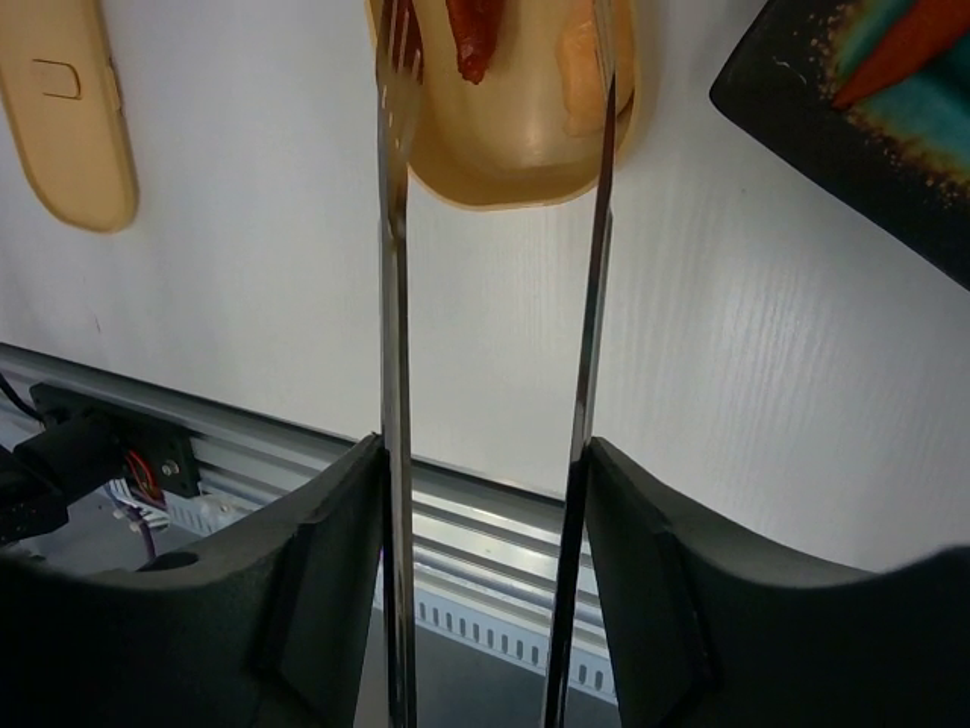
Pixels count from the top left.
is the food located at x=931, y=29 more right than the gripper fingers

yep

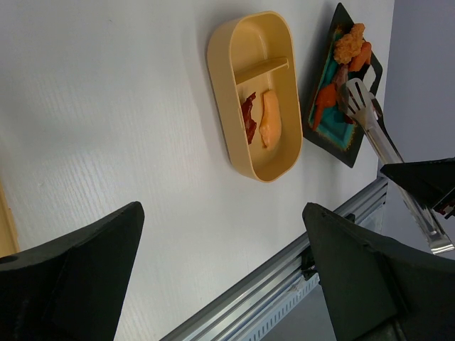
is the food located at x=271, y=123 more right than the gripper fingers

yep

